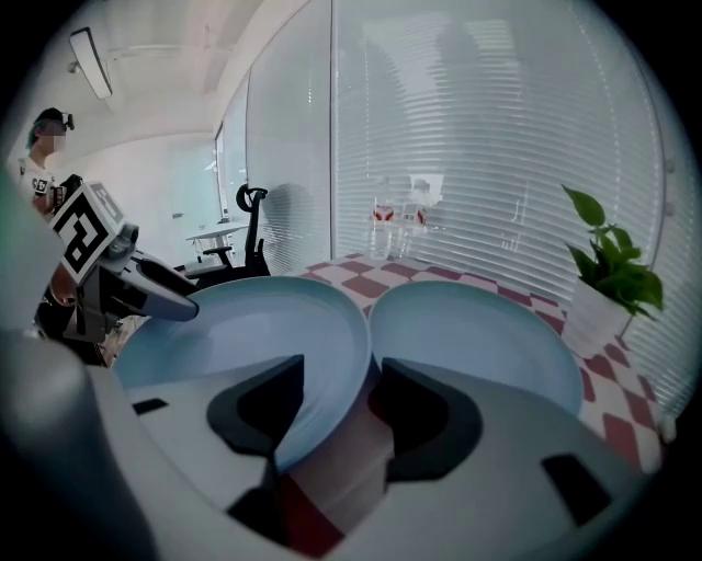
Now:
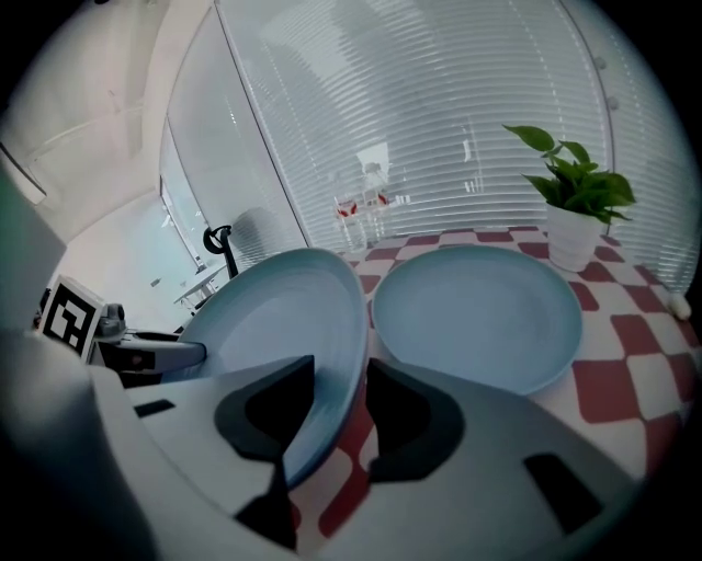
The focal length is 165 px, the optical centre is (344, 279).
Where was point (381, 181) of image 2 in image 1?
[425, 201]
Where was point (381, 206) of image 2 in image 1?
[416, 224]
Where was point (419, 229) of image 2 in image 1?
[444, 262]
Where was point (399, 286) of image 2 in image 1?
[406, 301]
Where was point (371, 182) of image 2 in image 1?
[415, 198]
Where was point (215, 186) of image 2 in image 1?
[269, 151]
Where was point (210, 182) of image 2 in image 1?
[265, 145]
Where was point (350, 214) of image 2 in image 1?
[384, 219]
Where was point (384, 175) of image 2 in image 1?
[430, 199]
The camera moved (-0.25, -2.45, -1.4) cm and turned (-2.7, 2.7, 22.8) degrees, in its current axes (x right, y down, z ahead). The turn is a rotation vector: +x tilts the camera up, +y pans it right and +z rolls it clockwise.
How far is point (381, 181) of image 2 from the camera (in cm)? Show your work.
Same point in image 1: (425, 201)
Lens distortion: too large to triangulate
Depth by eye ≈ 43.5 cm
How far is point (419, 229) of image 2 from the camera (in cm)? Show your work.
Same point in image 1: (444, 262)
Lens distortion: too large to triangulate
Depth by eye ≈ 46.4 cm
